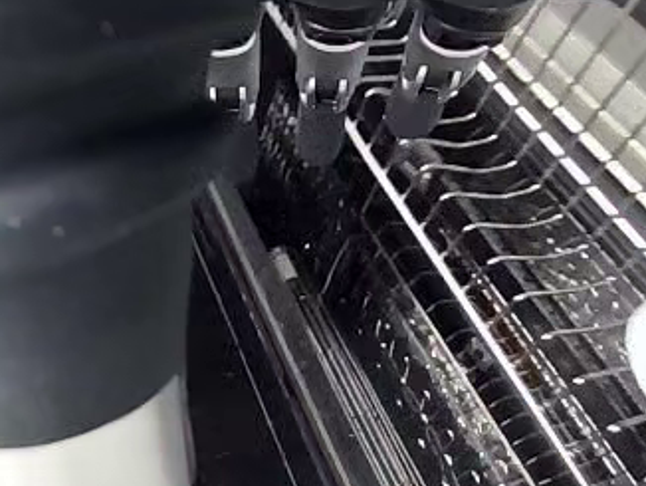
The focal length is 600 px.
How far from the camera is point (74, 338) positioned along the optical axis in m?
0.059

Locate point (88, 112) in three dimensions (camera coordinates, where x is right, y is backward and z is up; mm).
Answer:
(-21, -52, 12)

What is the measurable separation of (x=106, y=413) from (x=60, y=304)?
0.057ft

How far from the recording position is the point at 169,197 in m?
0.057

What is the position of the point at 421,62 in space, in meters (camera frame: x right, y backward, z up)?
(0.024, -0.159, 0.045)

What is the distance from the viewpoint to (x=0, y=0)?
0.042 metres

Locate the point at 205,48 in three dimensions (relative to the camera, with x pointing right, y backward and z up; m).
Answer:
(-0.012, -0.060, 0.020)

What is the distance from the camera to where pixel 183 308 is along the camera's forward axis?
0.070 metres

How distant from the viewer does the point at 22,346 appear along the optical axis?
57mm

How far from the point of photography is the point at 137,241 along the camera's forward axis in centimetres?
5.8

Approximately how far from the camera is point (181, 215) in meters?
0.062

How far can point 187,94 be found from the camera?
0.060 metres

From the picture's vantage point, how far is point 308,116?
189 millimetres

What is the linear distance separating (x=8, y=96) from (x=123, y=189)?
13 millimetres
